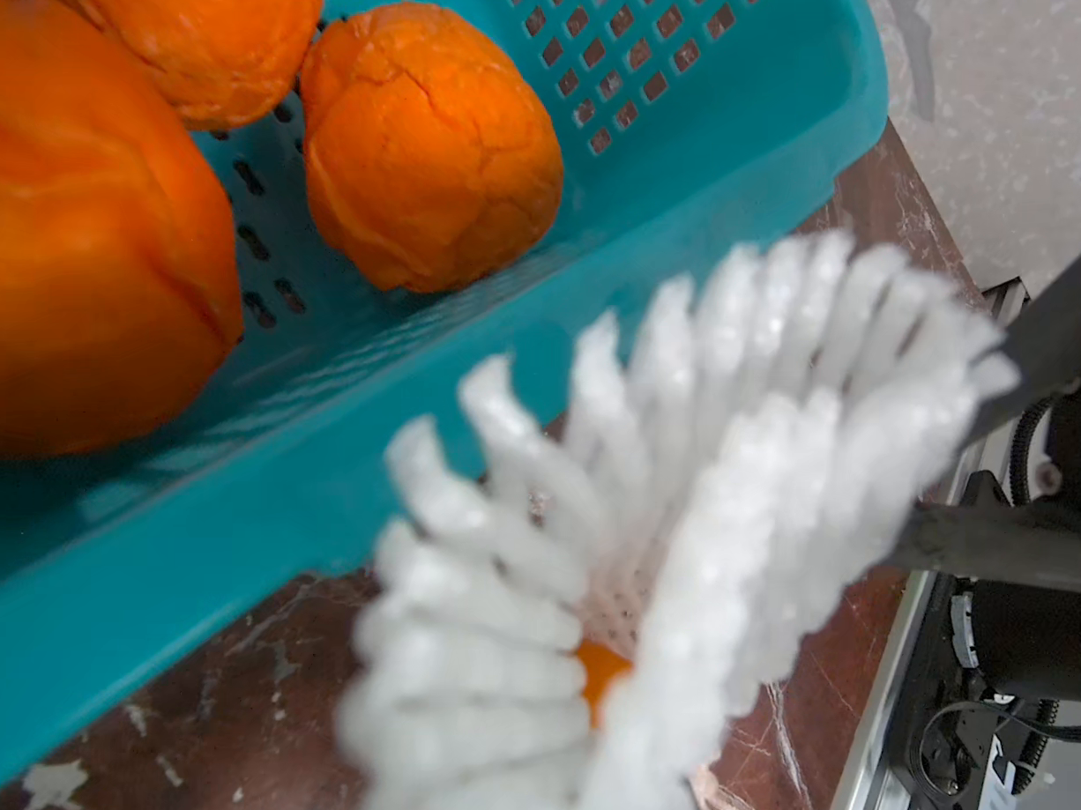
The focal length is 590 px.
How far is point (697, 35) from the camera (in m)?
0.179
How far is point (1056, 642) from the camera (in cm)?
28.3
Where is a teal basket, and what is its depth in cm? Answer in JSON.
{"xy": [665, 24], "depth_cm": 18.7}
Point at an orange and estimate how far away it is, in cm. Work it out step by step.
Pixel: (429, 137)
Edges: (306, 155), (556, 138)
Size in the image = sqrt((556 - 306)^2 + (155 - 138)^2) = 251 px
Real size: about 5.9 cm
Distance from the camera = focal length * real size / size in the image = 590 * 5.9 / 251 = 13.9 cm
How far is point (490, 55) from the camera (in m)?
0.142
